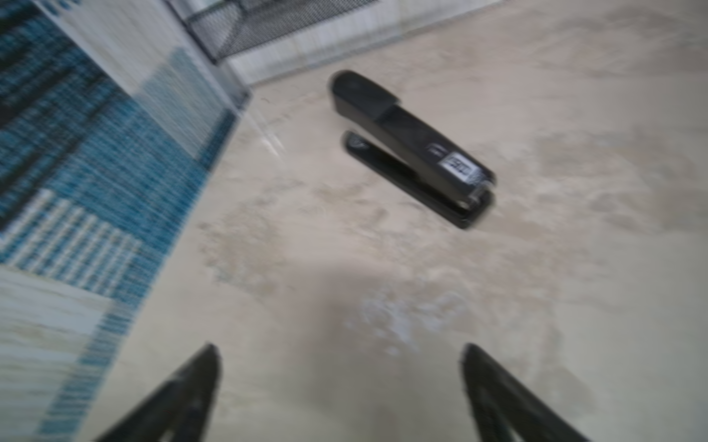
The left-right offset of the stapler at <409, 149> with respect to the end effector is 5.0 cm right.
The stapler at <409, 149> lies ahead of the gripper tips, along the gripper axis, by 10.9 cm.
